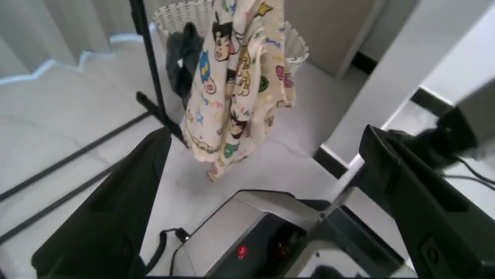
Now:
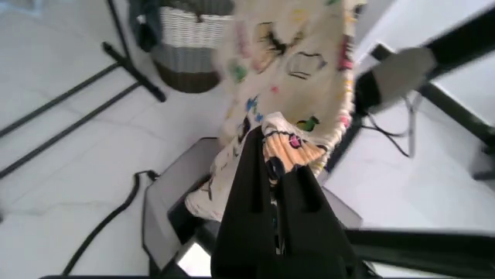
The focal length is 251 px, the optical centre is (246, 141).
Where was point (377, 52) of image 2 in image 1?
[417, 96]
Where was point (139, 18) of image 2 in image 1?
[179, 62]
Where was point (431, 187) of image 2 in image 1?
out of view
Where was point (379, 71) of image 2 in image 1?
[468, 106]
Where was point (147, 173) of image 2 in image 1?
[176, 231]
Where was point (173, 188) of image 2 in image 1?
[207, 252]
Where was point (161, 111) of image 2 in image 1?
[190, 159]
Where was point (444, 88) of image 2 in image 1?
out of view
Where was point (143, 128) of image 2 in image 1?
[171, 178]
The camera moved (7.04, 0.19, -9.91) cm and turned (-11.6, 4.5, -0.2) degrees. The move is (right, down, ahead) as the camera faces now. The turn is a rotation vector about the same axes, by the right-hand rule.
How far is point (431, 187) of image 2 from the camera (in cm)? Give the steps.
Match in image 1: out of view, so can't triangulate
Depth by eye ≈ 122.4 cm
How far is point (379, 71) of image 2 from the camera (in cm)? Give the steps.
Match in image 1: (468, 106)
Lens distortion: small
Without the rotation = (468, 106) rotated by (11.6, -4.5, 0.2) degrees = (445, 57)
Disparity in x = 445 - 379 = 66 px
Pixels from centre = 445 - 246 = 199 px
Depth = (focal length · move right - pixels from centre · move ahead) / disparity = (251 · 7.04 - 199 · (-9.91)) / 66 = (1767.04 - (-1972.09)) / 66 = 3739.13 / 66 = 56.7 cm
